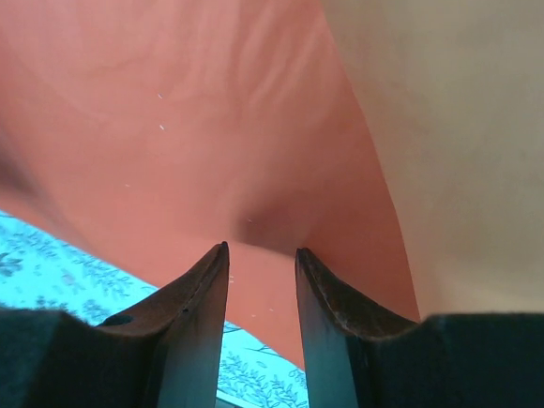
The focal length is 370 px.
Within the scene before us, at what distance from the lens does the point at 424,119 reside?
0.435 feet

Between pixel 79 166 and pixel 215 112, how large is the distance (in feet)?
0.291

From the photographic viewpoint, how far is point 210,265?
0.118 metres

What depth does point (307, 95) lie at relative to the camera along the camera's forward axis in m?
0.137

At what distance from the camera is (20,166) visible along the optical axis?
0.205m

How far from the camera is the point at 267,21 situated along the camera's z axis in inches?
5.21

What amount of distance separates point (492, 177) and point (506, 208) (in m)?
0.013

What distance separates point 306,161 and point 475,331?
116mm

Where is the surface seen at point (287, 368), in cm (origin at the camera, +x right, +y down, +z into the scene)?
(0.8, 8.8, 19.7)

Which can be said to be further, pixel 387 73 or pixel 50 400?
pixel 387 73

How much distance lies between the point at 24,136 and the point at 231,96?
12.8 cm

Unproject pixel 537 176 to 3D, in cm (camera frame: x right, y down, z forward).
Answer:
(9.2, -0.9, 12.8)

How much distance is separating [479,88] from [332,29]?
0.054 meters

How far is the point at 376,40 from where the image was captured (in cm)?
12.9

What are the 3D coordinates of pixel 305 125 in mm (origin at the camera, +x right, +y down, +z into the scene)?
(13, -30, 141)

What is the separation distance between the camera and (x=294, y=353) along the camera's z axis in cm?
19.1

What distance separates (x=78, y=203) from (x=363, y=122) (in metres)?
0.156

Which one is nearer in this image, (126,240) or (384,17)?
(384,17)

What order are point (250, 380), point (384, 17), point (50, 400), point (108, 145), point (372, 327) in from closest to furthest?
1. point (50, 400)
2. point (372, 327)
3. point (384, 17)
4. point (108, 145)
5. point (250, 380)

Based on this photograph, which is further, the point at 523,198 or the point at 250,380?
the point at 250,380

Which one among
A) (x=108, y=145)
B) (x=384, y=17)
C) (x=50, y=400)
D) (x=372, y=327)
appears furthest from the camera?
(x=108, y=145)

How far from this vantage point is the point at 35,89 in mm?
181

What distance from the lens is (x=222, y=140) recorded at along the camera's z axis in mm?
154
